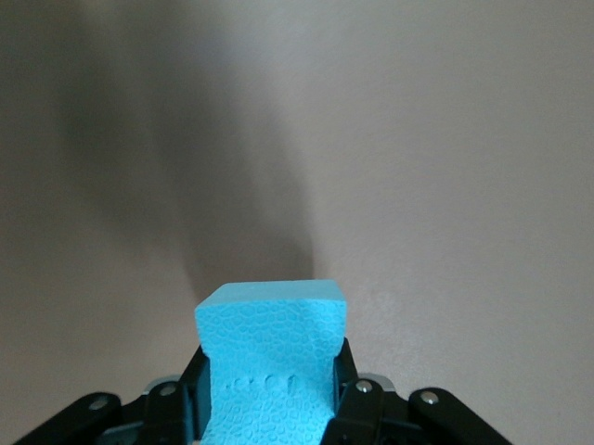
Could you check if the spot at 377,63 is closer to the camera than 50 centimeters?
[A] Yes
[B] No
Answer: A
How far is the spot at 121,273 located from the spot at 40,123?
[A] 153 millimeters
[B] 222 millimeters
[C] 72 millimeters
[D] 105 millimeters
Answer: D
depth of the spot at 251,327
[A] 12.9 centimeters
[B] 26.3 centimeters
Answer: A
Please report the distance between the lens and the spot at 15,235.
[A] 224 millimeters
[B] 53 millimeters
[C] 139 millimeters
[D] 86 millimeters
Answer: A
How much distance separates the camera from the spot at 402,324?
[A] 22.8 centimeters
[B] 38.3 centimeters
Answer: A
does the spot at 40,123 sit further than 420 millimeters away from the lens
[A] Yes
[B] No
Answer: B
